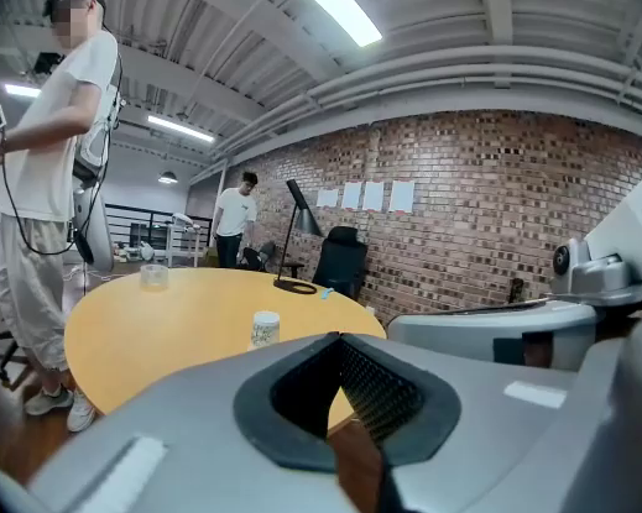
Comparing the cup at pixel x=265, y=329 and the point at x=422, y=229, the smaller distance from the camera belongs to the cup at pixel x=265, y=329.
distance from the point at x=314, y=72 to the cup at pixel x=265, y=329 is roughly eight feet
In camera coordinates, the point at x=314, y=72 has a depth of five feet.
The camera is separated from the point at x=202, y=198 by sixteen feet.
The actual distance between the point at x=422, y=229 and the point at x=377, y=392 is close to six feet.
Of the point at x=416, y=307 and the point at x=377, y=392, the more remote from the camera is the point at x=416, y=307.
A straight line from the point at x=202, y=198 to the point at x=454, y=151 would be twenty feet long.
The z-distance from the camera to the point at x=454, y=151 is four feet.
